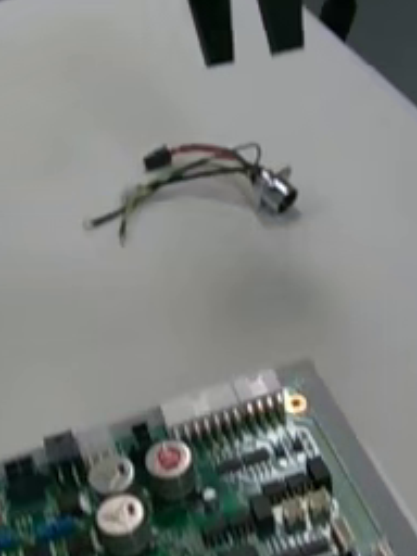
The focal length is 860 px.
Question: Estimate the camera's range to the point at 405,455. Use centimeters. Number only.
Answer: 50.2

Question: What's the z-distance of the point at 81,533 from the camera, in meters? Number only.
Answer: 0.310

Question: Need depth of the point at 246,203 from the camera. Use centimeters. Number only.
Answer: 74.4

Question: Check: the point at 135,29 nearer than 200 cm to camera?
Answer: Yes.

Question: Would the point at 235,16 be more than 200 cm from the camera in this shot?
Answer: No.

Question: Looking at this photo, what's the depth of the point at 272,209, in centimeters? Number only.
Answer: 71.9

